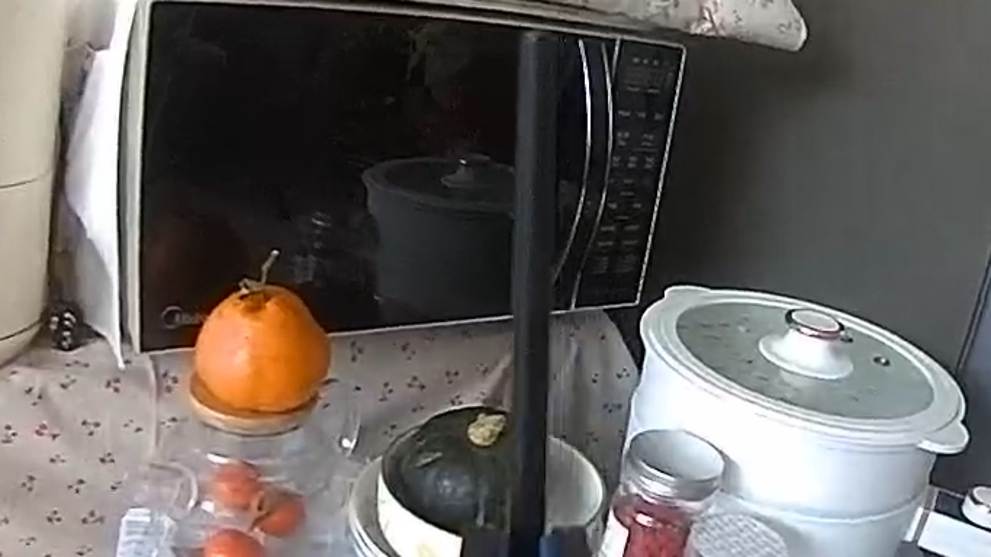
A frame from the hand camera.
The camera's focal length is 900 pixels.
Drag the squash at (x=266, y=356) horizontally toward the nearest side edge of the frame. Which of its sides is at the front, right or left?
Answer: left
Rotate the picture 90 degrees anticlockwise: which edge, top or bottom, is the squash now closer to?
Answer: bottom
